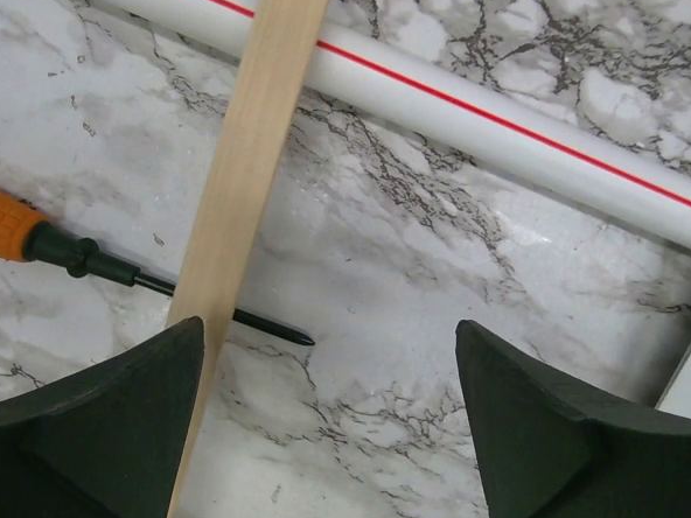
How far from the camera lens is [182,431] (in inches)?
5.08

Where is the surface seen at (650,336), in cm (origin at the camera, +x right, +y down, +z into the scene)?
(14.1, 3.6, 20.7)

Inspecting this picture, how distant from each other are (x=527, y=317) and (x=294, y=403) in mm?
113

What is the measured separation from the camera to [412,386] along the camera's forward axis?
20.9 centimetres

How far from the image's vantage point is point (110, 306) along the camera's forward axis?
203 millimetres

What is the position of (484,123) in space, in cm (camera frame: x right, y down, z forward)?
(5.2, -5.1, 17.1)

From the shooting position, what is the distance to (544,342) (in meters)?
0.207

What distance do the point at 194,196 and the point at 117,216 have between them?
0.115ft

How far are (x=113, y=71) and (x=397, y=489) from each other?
225 millimetres

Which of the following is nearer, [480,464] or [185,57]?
[480,464]

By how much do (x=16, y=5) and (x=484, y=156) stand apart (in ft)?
0.655

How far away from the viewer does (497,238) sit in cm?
20.1

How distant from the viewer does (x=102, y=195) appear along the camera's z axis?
198mm

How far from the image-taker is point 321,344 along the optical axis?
0.677ft

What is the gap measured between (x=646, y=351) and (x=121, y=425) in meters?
0.218

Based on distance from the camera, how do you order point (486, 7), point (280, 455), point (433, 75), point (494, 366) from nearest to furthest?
point (494, 366)
point (433, 75)
point (486, 7)
point (280, 455)

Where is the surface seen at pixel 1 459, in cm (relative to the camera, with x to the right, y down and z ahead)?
(-4.8, 2.8, 6.3)

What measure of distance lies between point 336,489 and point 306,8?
0.668 ft

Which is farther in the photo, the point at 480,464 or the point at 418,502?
the point at 418,502

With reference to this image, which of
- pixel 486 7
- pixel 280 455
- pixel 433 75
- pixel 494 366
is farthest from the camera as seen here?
pixel 280 455

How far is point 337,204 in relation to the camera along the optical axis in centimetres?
19.9

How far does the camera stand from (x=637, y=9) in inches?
7.53
